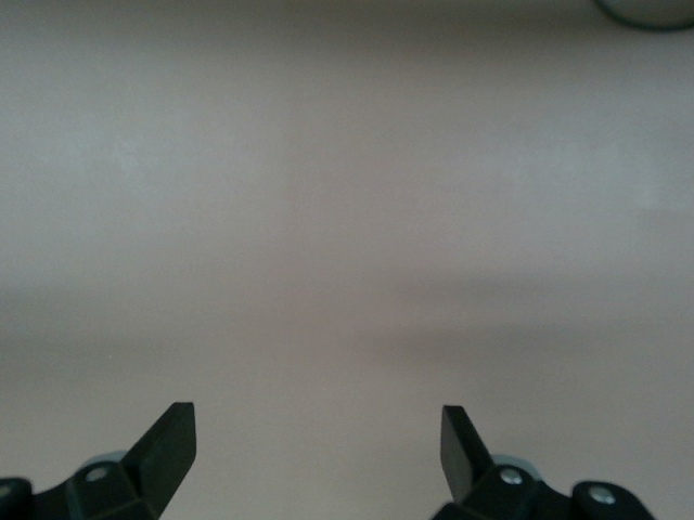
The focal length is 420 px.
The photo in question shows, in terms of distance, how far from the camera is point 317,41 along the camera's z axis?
19.59 inches

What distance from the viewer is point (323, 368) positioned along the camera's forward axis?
55.3cm

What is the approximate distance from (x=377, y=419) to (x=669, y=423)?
42.0 cm

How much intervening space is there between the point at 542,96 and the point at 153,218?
19.98 inches

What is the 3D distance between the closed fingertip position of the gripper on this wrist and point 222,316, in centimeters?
40.2

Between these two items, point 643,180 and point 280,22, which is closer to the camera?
point 280,22

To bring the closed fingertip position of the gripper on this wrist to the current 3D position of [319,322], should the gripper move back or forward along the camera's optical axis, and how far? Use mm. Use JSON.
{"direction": "forward", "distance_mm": 381}

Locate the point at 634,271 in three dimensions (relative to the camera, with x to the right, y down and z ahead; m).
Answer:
(0.385, 0.013, 0.561)

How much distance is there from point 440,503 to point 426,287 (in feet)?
1.026

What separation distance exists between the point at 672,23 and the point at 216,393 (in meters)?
0.745

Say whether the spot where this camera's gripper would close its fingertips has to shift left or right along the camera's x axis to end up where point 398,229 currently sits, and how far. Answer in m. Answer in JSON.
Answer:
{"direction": "right", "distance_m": 0.073}

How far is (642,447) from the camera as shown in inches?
23.50

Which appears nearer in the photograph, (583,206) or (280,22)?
(280,22)

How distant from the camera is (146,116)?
19.58 inches

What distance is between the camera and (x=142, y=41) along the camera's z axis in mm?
486

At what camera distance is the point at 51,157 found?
1.630 ft

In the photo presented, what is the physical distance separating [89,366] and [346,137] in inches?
17.25

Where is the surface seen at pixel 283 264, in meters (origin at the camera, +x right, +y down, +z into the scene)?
(-0.084, 0.004, 0.532)

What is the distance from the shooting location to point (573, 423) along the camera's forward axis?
585mm

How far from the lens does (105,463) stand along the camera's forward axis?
11.2 cm

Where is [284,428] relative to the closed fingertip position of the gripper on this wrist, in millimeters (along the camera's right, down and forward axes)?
(-77, 164, 397)

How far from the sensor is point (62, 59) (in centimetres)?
48.3

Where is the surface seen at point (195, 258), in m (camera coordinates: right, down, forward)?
(-0.193, -0.004, 0.524)

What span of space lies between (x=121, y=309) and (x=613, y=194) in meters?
0.650

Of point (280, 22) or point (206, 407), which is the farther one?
point (206, 407)
